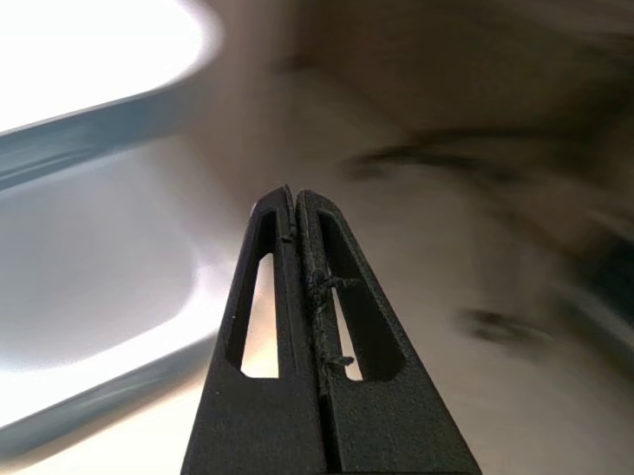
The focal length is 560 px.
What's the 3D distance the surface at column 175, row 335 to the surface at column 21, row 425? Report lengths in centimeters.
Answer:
around 15.5 cm
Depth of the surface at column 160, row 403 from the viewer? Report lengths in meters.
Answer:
around 0.537 m
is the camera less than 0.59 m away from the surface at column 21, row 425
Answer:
yes
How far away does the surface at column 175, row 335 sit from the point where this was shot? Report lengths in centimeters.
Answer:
around 53.7 cm
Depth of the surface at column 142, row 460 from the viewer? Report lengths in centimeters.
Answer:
around 49.4 cm
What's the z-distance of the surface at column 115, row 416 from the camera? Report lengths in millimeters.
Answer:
around 521 mm
